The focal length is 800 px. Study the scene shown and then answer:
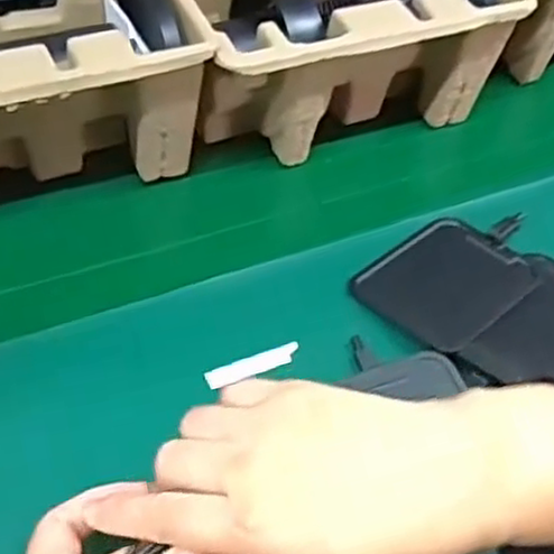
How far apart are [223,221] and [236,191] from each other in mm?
24

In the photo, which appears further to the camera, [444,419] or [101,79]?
[101,79]

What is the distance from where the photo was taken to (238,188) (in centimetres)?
56.3

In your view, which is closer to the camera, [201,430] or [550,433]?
[550,433]

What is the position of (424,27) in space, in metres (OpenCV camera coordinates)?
(0.093, -0.157, 0.504)

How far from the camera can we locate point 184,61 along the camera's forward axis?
0.450m

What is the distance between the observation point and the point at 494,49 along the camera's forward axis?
1.824 ft

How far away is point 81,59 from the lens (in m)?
0.430

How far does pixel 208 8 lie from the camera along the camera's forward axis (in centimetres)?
55.4

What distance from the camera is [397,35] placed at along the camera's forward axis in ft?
1.634

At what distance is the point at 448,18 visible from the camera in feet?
1.664

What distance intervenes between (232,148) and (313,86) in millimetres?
83

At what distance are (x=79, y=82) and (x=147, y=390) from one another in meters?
0.178

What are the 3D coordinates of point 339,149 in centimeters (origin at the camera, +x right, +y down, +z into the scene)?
(4.4, -9.1, 57.3)

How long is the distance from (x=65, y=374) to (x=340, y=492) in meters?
0.229

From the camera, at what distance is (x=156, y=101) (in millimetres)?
468

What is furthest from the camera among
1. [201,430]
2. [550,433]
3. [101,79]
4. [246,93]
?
[246,93]

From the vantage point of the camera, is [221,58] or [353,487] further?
[221,58]

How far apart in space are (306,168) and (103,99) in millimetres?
150

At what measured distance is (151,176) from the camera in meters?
0.525

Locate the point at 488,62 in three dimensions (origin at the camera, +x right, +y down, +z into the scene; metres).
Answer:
(0.149, -0.151, 0.565)

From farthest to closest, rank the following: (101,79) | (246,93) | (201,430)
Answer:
(246,93), (101,79), (201,430)

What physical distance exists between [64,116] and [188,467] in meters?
0.272
